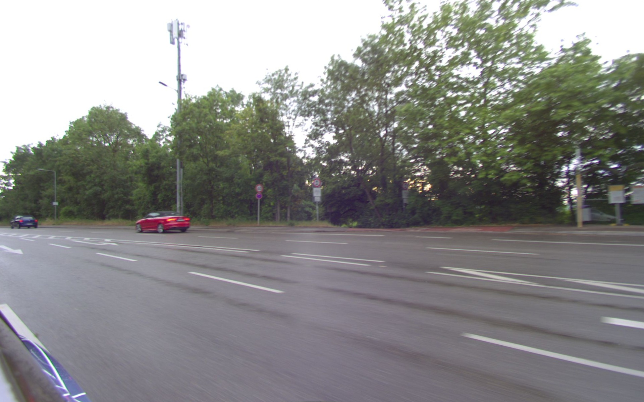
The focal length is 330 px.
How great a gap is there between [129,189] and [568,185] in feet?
134

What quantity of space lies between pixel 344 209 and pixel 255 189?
7861mm

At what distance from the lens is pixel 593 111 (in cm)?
1475

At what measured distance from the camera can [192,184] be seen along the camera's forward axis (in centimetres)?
2785

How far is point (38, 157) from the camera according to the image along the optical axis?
192 ft

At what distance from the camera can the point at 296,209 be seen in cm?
2548

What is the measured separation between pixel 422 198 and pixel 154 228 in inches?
697

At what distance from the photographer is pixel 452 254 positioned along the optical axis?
929cm

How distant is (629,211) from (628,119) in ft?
15.4

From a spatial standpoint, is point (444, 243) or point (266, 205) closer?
point (444, 243)

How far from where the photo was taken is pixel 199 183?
2788cm

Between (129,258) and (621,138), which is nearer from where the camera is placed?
(129,258)

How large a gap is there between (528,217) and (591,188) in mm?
3464

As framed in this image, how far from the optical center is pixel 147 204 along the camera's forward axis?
32471 mm

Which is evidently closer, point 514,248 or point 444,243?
point 514,248

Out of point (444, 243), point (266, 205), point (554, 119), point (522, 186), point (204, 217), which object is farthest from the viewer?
point (204, 217)

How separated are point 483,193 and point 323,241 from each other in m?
10.6

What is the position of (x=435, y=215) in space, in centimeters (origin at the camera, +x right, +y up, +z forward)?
(779, -102, 2192)

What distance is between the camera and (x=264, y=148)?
76.9ft

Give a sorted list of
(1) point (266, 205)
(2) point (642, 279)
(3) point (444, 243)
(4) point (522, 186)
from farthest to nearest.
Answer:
(1) point (266, 205)
(4) point (522, 186)
(3) point (444, 243)
(2) point (642, 279)

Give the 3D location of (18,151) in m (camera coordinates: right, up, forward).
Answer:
(-54.88, 8.71, 61.55)

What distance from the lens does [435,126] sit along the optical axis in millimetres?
19147

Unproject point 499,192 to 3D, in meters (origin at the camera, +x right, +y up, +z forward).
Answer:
(9.89, 0.38, 18.18)
